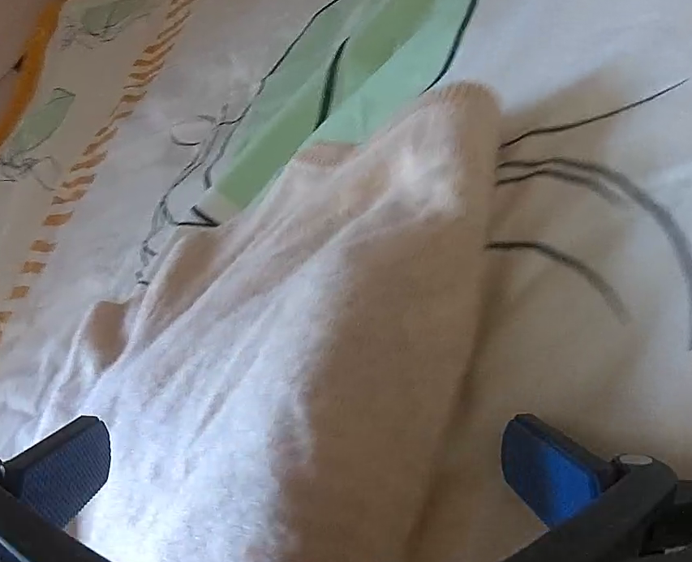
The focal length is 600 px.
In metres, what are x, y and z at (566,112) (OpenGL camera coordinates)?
(0.072, 0.054, -0.181)

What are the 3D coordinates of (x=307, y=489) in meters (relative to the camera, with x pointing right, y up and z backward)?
(-0.008, -0.044, -0.123)

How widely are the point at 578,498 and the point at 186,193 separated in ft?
1.141

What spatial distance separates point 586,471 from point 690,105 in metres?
0.115

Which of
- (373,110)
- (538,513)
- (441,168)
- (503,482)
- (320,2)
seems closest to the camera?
(538,513)

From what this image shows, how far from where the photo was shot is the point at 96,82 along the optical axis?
75.9 centimetres

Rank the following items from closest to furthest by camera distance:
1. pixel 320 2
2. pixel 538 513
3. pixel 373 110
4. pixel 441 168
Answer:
pixel 538 513 < pixel 441 168 < pixel 373 110 < pixel 320 2

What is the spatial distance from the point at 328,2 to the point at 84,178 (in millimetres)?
342

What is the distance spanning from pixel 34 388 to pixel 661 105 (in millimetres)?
406

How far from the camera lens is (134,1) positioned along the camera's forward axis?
2.848ft

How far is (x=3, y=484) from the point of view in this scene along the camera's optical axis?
0.084 m

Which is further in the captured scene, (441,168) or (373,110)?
(373,110)

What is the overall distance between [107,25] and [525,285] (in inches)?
35.28

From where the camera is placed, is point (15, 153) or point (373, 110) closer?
point (373, 110)

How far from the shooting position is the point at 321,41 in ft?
1.285

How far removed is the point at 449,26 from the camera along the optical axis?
0.265 m

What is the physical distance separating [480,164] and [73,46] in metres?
0.887

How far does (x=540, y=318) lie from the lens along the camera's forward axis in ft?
0.486

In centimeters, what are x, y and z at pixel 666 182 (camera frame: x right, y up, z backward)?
(8.6, 2.6, -14.5)

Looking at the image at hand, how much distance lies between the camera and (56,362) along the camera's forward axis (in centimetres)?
37.8

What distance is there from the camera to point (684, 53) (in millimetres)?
159

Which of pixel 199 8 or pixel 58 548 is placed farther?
pixel 199 8

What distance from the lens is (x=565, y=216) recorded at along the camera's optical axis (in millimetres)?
159
